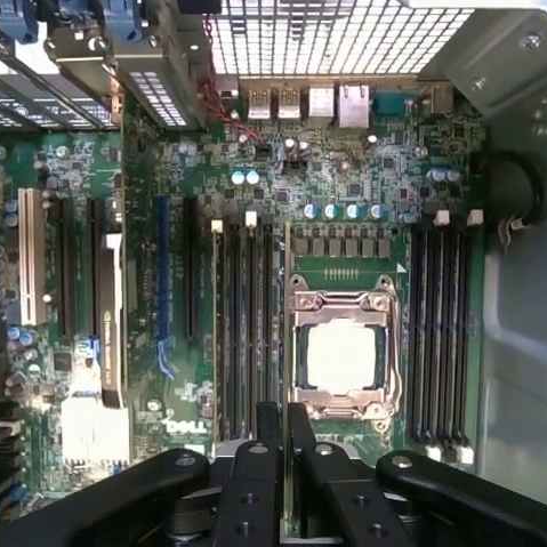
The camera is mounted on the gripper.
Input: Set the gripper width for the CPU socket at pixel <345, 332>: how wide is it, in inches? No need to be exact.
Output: Close to 3 inches.
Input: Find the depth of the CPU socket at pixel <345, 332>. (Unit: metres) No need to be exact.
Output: Approximately 0.28 metres.
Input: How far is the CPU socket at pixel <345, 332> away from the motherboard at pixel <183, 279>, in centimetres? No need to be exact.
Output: Around 11 centimetres.
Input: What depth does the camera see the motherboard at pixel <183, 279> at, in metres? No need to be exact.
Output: 0.29 metres from the camera.
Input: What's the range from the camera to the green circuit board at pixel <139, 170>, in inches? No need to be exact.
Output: Roughly 9 inches from the viewpoint.
